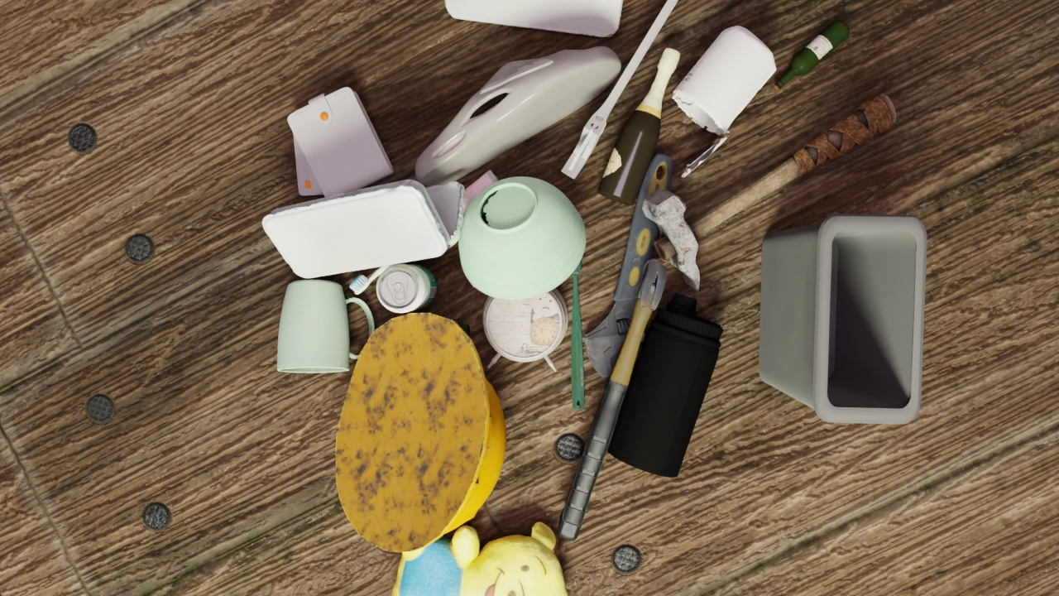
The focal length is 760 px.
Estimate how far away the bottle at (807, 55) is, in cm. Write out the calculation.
Edges: (774, 87), (846, 24)
Physical span parallel to the image plane: about 11.2 cm
Span in pixels = sqrt((846 - 774)^2 + (87 - 24)^2) = 96 px
Depth = focal length * physical span / span in pixels = 760 * 11.2 / 96 = 88.7 cm
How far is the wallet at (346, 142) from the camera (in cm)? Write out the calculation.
Edges: (319, 95), (349, 191)
Physical span parallel to the image plane: about 12.1 cm
Span in pixels = sqrt((349 - 319)^2 + (191 - 95)^2) = 101 px
Depth = focal length * physical span / span in pixels = 760 * 12.1 / 101 = 91.0 cm
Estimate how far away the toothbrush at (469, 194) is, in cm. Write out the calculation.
Edges: (351, 291), (493, 173)
Physical span parallel to the image plane: about 22.1 cm
Span in pixels = sqrt((493 - 351)^2 + (291 - 173)^2) = 185 px
Depth = focal length * physical span / span in pixels = 760 * 22.1 / 185 = 90.8 cm
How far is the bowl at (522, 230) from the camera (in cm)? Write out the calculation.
Edges: (459, 238), (586, 237)
Physical span parallel to the image plane: about 14.3 cm
Span in pixels = sqrt((586 - 459)^2 + (238 - 237)^2) = 127 px
Depth = focal length * physical span / span in pixels = 760 * 14.3 / 127 = 85.6 cm
